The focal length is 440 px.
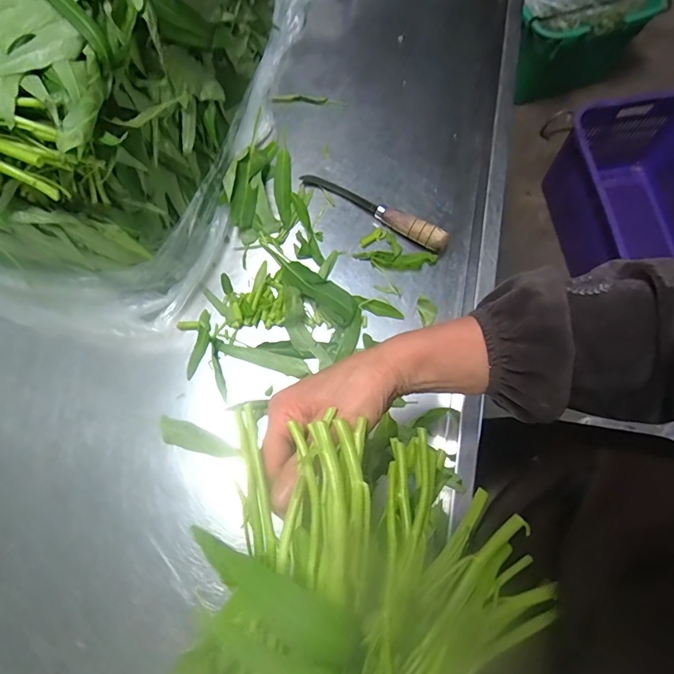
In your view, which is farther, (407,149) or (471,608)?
(407,149)

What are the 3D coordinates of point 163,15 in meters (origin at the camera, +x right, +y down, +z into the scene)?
(-0.166, -0.308, 0.419)

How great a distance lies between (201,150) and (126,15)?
0.14 m

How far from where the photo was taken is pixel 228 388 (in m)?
0.50

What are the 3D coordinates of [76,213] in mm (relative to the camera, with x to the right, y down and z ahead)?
(-247, -117, 416)

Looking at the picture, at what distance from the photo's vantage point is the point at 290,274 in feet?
1.73

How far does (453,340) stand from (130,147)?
1.103 feet

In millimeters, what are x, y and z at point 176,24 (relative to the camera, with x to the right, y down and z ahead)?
(-159, -310, 433)

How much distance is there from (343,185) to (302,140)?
0.280ft

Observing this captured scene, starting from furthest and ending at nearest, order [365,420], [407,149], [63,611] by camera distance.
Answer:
[407,149] → [63,611] → [365,420]

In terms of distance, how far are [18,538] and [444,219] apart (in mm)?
622

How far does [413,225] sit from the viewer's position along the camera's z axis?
543 mm

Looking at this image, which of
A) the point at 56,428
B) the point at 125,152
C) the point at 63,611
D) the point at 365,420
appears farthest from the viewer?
the point at 56,428

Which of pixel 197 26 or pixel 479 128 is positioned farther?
pixel 479 128

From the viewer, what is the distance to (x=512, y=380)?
30.0 cm

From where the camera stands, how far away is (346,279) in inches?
21.44

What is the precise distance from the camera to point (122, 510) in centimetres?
47.3

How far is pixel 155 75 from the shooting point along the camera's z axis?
424 mm

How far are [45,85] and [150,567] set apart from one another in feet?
1.47

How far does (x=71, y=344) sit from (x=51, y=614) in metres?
0.29

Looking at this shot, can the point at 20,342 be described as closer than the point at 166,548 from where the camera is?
No

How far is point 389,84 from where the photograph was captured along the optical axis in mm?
642

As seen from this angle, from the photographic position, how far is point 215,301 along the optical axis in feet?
1.77
